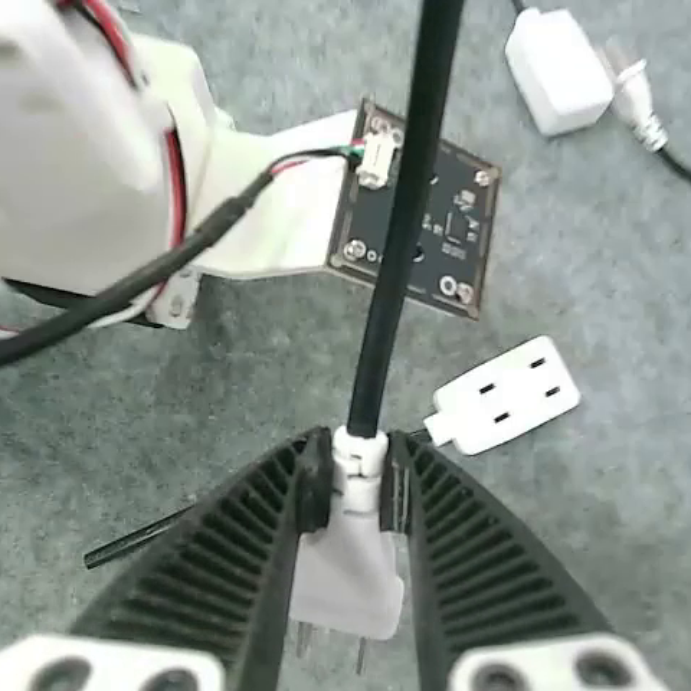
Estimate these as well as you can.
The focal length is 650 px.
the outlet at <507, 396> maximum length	5.9cm
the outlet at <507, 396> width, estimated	3.1cm
